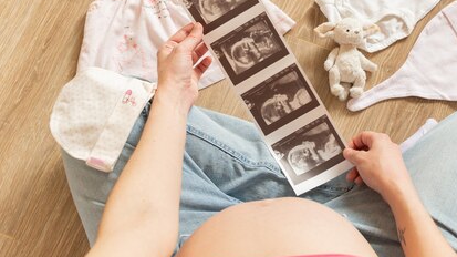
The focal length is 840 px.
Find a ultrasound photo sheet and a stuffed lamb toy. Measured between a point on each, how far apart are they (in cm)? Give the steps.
Ultrasound photo sheet: at (266, 78), depth ≈ 134.1 cm
Stuffed lamb toy: at (346, 57), depth ≈ 142.2 cm
Offset in the image plane ≈ 13.8 cm
Depth offset = 142.2 - 134.1 = 8.1 cm
Straight-line distance = √(offset in the image plane² + depth offset²) = √(13.8² + 8.1²) = 16.0 cm
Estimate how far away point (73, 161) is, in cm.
123.4
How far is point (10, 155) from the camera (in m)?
1.432
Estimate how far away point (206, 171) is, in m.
1.235
